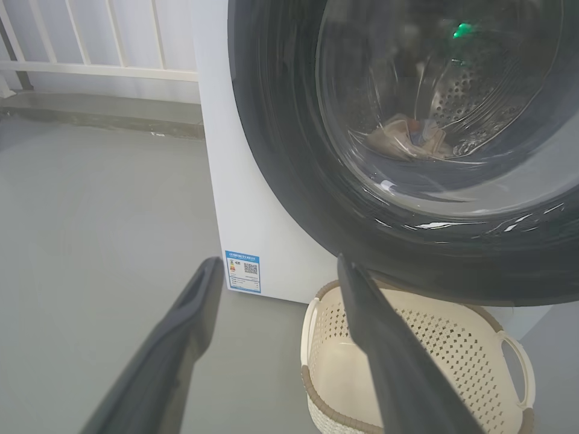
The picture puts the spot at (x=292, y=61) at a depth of 32.1cm.
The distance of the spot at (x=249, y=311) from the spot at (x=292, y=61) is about 45.9cm.
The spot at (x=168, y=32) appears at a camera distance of 99.4cm.
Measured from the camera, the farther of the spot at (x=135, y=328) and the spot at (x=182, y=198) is the spot at (x=182, y=198).
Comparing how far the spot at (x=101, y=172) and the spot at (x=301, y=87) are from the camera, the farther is the spot at (x=101, y=172).
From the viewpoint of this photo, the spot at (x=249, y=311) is 58.7cm away.
